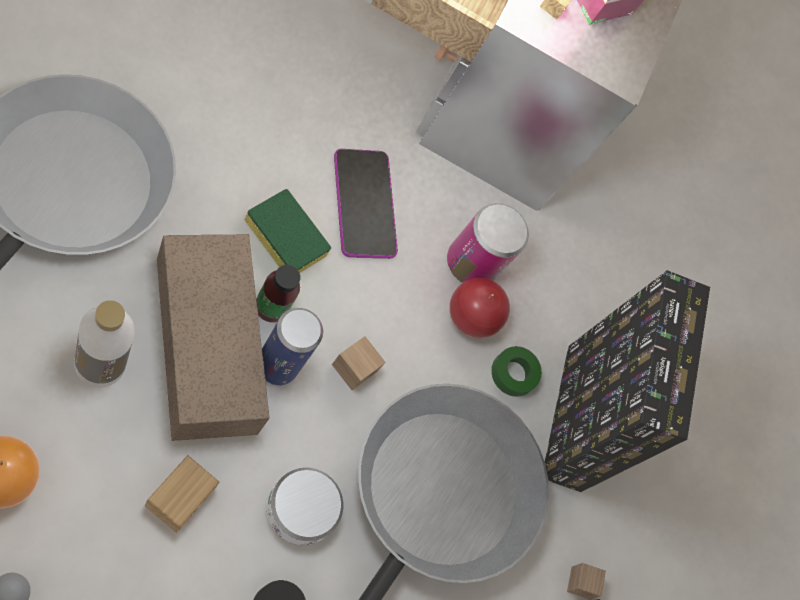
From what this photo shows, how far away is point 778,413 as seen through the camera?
5.313ft

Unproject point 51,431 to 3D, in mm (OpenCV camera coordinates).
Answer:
(-392, 148, 1324)

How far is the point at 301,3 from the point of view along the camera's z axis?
1632 millimetres

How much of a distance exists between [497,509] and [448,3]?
0.61m

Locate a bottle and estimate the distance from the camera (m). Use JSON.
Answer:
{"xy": [103, 344], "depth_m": 1.243}

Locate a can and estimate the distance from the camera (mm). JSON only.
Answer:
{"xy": [291, 345], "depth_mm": 1302}

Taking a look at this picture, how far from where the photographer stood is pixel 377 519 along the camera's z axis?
138.2 centimetres

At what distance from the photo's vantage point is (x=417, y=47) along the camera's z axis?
5.456ft

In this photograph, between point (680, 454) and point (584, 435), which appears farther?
point (680, 454)

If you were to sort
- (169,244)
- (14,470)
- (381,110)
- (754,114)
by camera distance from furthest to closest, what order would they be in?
1. (754,114)
2. (381,110)
3. (169,244)
4. (14,470)

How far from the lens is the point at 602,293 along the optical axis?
160.6cm

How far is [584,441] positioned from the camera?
54.34 inches

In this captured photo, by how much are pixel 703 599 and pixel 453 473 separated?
361 mm

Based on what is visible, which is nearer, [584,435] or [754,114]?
[584,435]

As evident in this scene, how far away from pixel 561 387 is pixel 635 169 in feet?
1.22

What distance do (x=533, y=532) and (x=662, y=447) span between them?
21.0 centimetres

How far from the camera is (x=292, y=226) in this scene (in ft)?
4.83

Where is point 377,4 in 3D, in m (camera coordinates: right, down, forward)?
(-0.027, -0.357, 1.421)

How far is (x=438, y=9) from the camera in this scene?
1.38 m
